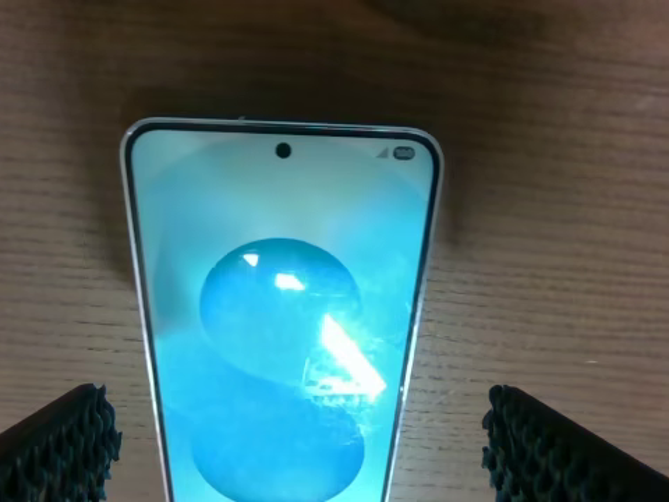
Query: Lining up with the phone at <294, 417> — what's the left/right and up/down move for the gripper? Roughly is fine. Tell me briefly.
Result: 3 mm left and 25 mm down, roughly.
Query: how far ahead of the gripper tips is the phone at <294, 417> along its axis
Roughly is fine. Tell me briefly.
Result: Roughly 22 mm.
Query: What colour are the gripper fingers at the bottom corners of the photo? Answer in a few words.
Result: Black
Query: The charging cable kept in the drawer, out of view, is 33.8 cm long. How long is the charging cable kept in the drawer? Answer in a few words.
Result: 33.8 cm
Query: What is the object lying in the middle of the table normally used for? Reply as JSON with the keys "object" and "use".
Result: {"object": "phone", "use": "making calls, sending messages and running apps"}
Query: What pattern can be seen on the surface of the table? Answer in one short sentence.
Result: The table has a streaky wood grain pattern.
